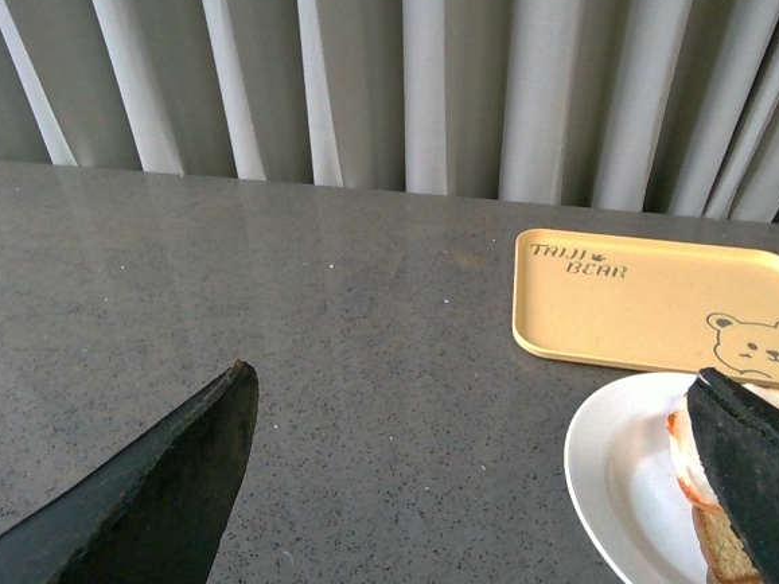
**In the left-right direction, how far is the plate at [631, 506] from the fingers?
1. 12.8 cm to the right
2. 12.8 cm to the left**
1

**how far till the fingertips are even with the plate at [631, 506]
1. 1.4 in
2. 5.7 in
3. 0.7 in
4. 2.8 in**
2

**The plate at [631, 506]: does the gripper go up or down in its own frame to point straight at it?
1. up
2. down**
2

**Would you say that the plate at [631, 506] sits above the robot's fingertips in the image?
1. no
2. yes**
1

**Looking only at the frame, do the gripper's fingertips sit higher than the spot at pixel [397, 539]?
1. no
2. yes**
2

